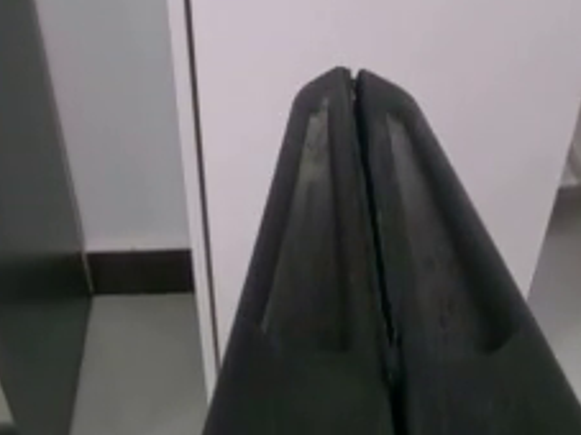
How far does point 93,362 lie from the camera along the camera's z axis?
3.099ft

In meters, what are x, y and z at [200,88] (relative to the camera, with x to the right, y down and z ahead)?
(-0.053, -0.075, 0.485)

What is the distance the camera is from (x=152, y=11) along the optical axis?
750mm

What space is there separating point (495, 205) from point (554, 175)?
4.3 cm

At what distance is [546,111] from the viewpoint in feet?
1.697

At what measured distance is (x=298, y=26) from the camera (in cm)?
46.2

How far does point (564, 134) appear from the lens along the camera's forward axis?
0.530 metres

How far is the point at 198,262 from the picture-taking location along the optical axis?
1.926 feet

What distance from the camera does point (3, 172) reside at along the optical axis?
0.658m

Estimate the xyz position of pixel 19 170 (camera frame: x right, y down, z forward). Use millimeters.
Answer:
(-226, -40, 696)

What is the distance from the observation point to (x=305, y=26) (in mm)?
462

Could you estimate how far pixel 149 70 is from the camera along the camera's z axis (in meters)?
0.802

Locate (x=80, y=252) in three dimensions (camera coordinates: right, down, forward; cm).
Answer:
(-22.9, 3.5, 92.1)
